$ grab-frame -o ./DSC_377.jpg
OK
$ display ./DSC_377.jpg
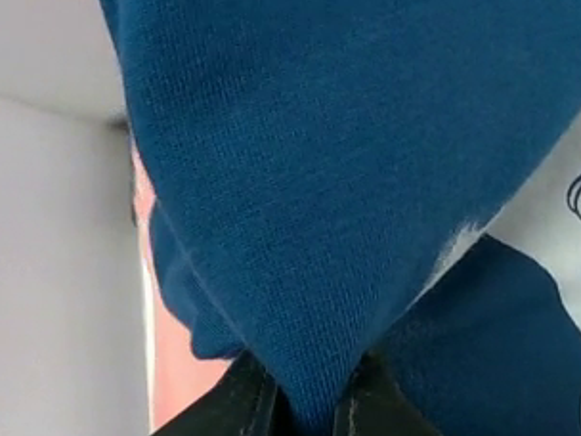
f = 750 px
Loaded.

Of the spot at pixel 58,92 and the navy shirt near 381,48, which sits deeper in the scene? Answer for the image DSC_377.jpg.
The spot at pixel 58,92

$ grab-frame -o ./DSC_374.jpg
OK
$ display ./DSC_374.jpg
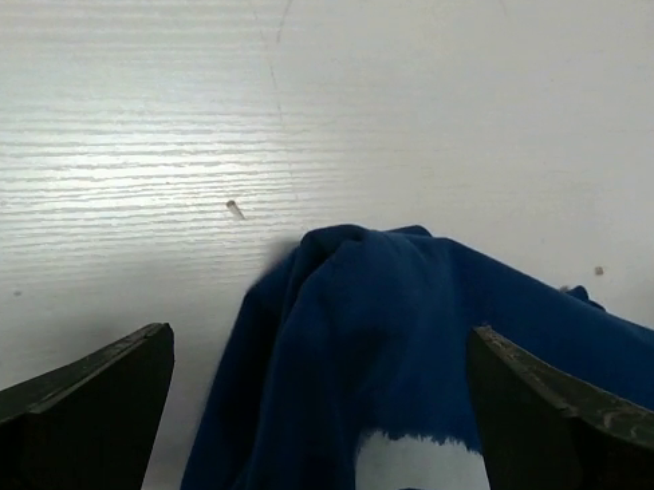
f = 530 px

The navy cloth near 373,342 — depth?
Approximately 187 millimetres

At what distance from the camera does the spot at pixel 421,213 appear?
Approximately 253 millimetres

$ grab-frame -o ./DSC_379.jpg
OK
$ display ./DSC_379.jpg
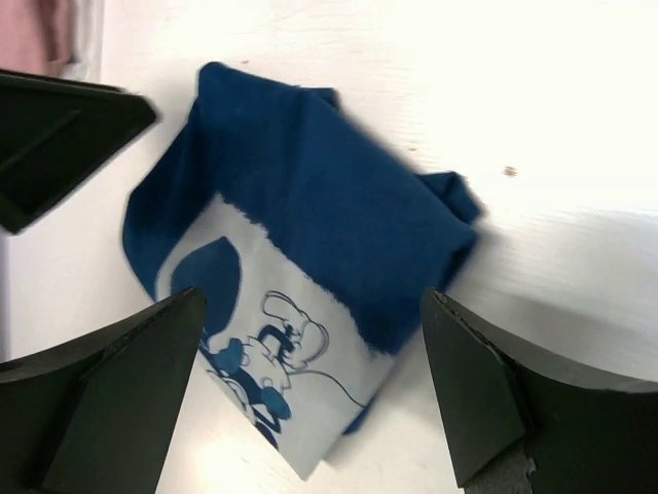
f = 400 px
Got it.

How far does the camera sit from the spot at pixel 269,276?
Approximately 245 millimetres

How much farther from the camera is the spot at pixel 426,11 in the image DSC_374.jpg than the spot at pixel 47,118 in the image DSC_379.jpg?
79 millimetres

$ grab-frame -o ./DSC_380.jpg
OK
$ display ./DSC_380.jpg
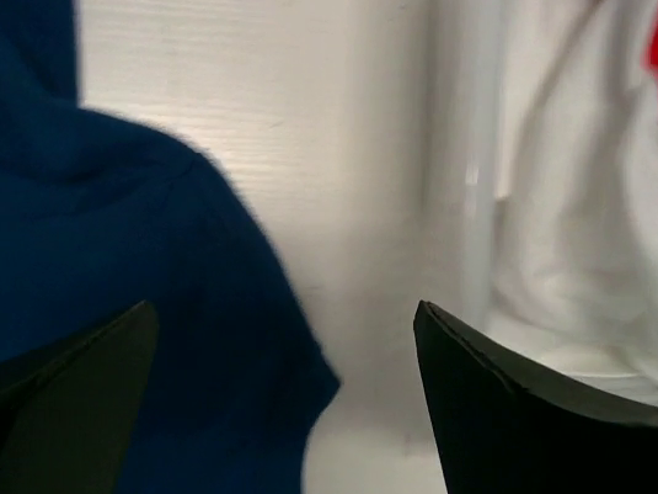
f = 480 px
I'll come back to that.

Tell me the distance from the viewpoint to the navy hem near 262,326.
Approximately 251 millimetres

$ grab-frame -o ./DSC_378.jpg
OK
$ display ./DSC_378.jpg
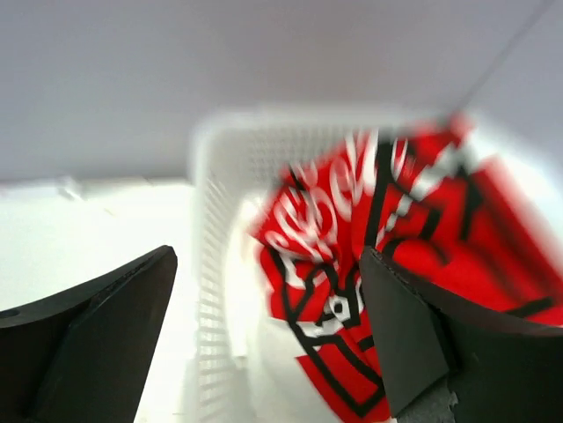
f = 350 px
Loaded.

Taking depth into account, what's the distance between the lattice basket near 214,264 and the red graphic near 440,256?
Approximately 183 millimetres

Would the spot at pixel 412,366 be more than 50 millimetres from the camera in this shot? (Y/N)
Y

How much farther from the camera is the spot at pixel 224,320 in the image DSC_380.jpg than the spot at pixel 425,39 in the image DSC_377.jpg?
114 millimetres

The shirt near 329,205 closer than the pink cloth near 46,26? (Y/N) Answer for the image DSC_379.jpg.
Y

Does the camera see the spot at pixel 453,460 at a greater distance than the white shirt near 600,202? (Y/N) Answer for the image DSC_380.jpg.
N

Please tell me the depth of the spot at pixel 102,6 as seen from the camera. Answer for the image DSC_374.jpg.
Approximately 208 millimetres

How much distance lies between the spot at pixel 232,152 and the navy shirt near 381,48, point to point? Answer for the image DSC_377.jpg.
Approximately 32 millimetres

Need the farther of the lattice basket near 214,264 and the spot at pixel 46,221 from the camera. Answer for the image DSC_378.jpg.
The spot at pixel 46,221

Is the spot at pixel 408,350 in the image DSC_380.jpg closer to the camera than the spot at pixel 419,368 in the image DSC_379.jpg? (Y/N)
N

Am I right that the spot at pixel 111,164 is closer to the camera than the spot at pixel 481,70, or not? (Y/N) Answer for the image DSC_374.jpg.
Y

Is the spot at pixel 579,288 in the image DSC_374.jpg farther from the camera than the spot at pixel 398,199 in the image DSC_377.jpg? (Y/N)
Y

